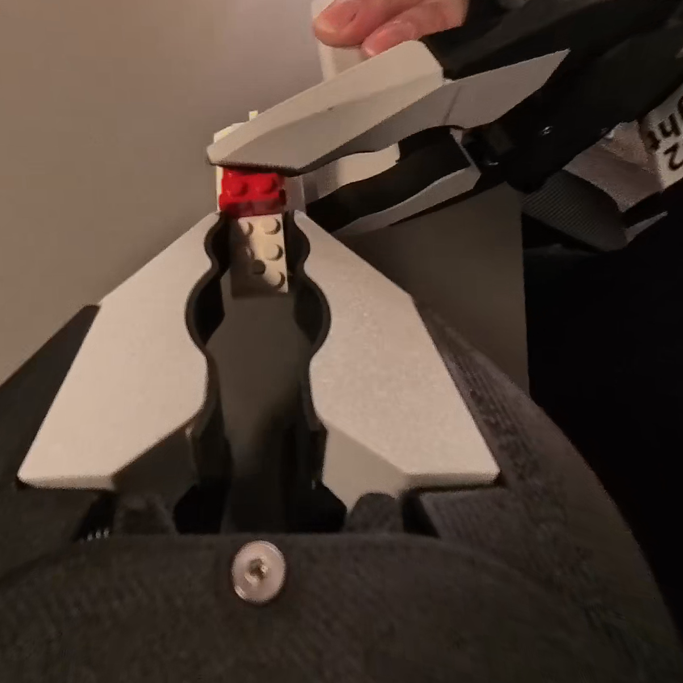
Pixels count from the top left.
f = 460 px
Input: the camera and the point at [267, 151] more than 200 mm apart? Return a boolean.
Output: false
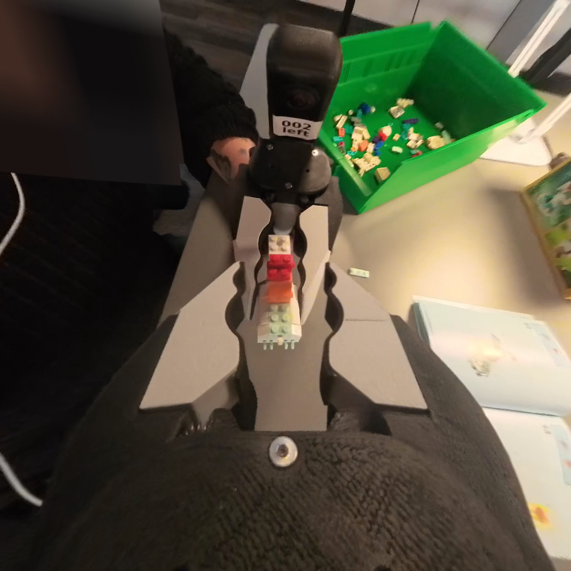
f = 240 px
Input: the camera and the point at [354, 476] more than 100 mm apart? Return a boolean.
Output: false
